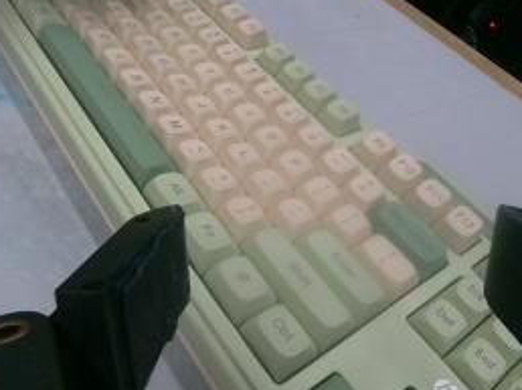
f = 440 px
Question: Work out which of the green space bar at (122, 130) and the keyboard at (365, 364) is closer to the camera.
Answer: the keyboard

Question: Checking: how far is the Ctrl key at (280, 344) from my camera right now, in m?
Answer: 0.142 metres

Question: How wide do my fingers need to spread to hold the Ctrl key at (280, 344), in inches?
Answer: 0.7 inches

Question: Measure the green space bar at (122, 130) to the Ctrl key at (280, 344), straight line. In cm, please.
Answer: 11.4 centimetres

